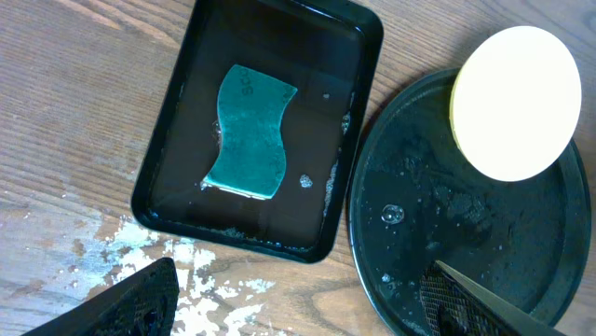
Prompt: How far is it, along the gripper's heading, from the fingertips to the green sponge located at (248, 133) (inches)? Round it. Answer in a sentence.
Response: Along the tool axis, the green sponge located at (248, 133) sits beyond the tool tip by 8 in.

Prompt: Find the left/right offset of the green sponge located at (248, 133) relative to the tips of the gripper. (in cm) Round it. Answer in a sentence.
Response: In the left-right direction, the green sponge located at (248, 133) is displaced from the claw by 5 cm to the left.

